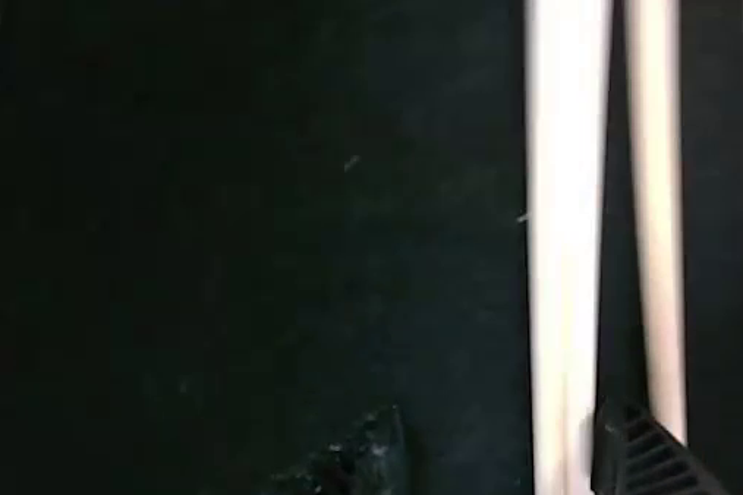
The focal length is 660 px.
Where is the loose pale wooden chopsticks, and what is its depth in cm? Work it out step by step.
Position in the image: (567, 290)
Edges: (529, 330), (597, 330)
Size in the image = 597 - 529 = 68 px
Real size ≈ 1.2 cm
Depth = focal length * real size / size in the image = 660 * 1.2 / 68 = 11.6 cm
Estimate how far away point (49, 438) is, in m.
0.114
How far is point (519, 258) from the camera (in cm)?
11.5
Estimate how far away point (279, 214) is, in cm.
10.8
